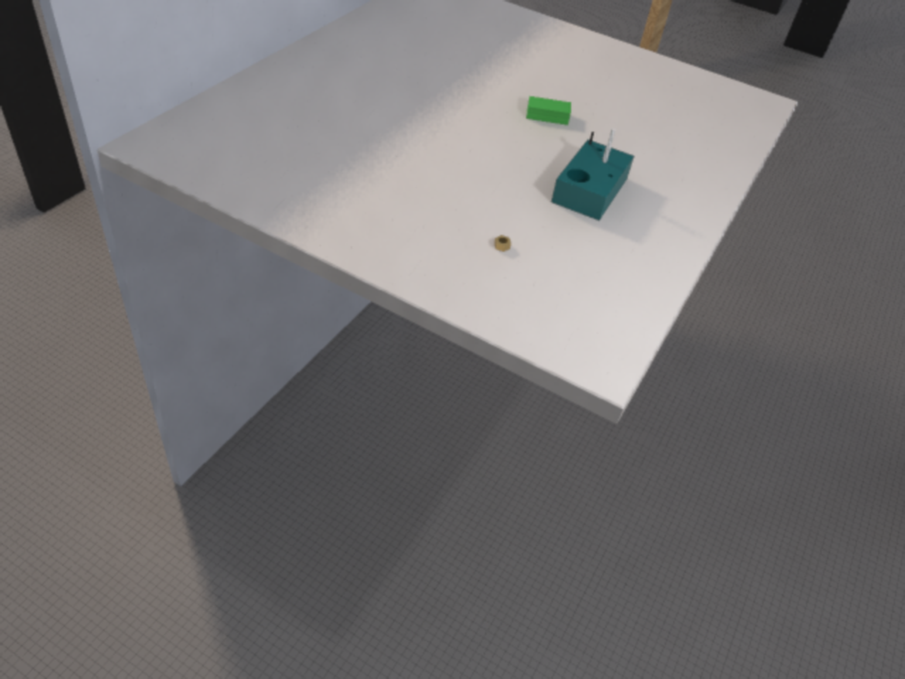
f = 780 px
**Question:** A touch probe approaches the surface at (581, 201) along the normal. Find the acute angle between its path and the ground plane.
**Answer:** 0 deg

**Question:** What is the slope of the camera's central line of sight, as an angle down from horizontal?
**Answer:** 46 deg

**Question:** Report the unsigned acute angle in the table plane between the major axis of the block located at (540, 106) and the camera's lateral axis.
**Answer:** 7 deg

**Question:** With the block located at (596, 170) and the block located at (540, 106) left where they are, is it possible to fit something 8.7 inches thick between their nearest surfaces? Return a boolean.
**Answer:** false

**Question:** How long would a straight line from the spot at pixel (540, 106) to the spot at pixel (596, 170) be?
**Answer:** 7.9 inches

